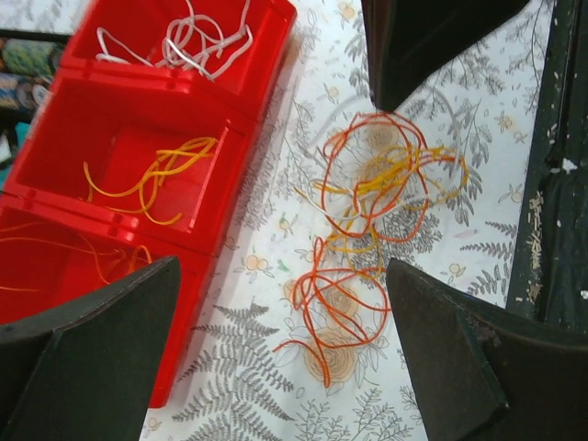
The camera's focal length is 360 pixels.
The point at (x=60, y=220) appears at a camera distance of 274 mm.
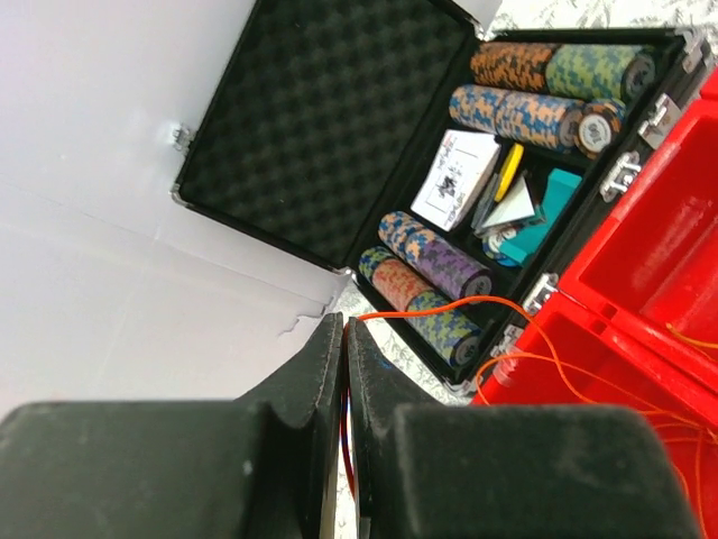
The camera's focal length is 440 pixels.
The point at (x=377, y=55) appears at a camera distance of 440 mm.
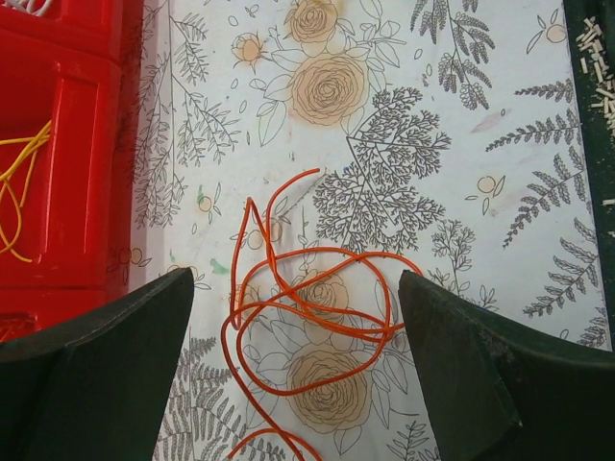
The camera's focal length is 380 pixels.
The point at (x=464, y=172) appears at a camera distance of 167 mm.
